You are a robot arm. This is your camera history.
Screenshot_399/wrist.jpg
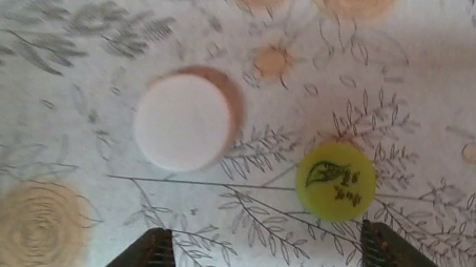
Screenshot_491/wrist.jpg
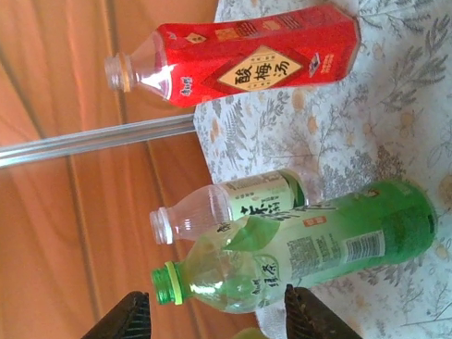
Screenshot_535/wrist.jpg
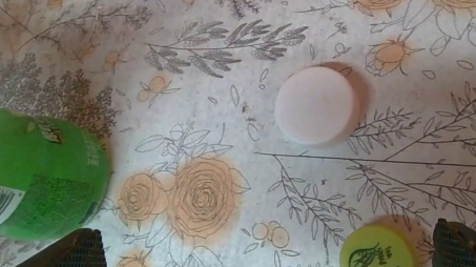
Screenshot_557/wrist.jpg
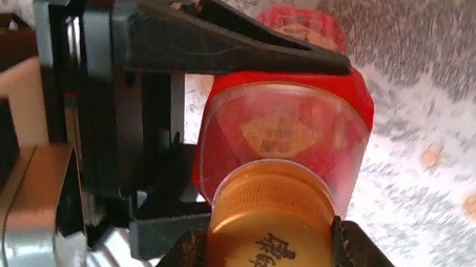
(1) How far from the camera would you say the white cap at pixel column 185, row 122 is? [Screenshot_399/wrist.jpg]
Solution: 160 mm
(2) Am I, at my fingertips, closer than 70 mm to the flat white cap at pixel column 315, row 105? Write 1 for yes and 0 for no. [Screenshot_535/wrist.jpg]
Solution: 0
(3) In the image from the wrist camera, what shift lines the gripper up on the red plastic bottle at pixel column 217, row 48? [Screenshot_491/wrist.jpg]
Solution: right by 4 mm / up by 41 mm
